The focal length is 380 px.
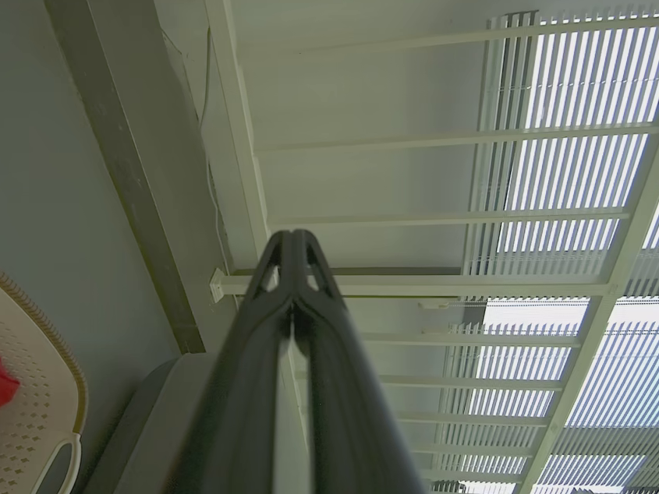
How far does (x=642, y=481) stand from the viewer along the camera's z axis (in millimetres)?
1596

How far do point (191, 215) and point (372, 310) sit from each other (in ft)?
1.96

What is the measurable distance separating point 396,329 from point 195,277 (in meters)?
0.62

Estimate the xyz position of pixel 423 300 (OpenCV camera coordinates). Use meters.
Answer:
(0.257, 0.147, 1.115)

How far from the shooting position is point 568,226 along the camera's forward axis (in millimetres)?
971

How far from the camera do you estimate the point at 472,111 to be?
857 millimetres

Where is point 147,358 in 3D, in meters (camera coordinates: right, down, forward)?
(-0.409, 0.255, 0.829)

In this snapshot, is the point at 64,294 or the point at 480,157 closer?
the point at 64,294

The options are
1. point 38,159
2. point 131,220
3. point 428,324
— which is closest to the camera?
point 38,159

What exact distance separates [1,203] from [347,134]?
0.69 metres

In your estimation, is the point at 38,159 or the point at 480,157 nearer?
the point at 38,159

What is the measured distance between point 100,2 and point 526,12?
78.6 centimetres

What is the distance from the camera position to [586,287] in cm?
96.2

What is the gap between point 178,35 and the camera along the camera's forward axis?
83.0 cm

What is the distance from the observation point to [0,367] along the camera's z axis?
40.4cm

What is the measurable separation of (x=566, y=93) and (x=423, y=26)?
0.32 m

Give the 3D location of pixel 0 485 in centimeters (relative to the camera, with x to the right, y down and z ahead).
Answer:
(-36.0, 26.7, 37.5)

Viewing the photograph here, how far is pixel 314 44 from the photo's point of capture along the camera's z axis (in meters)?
0.80

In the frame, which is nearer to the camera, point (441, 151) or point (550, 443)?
point (441, 151)

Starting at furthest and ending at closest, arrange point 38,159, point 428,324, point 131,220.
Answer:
point 428,324
point 131,220
point 38,159

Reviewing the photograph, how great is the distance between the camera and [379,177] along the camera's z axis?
946 millimetres

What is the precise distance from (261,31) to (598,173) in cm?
80.2

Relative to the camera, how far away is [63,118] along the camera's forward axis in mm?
573
